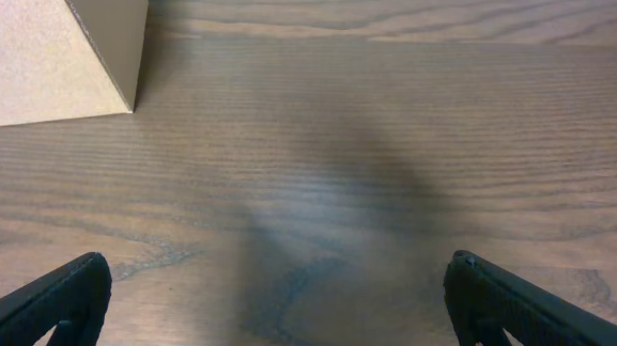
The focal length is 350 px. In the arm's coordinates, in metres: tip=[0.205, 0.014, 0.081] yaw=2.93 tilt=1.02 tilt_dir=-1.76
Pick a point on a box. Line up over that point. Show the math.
Box: at (40, 20)
Where the gripper would land: (279, 326)
Gap right in the picture ≈ -0.123 m
Gap up in the picture ≈ 0.132 m
Picture right, in the arm's axes = (cos(yaw), sin(yaw)) = (cos(2.93), sin(2.93)) = (-0.978, 0.210)
Picture up, in the arm's axes = (-sin(yaw), cos(yaw)) = (-0.210, -0.978)
Move = gap right · picture right + gap up · picture up = -0.123 · (-0.978, 0.210) + 0.132 · (-0.210, -0.978) = (0.093, -0.155) m
Goal = tip + move = (0.205, 0.014) + (0.093, -0.155) = (0.298, -0.141) m
Distance to move = √(0.093² + (-0.155)²) = 0.181 m
Lined up before the move (within 0.02 m)? 0.181 ≥ 0.02, so no
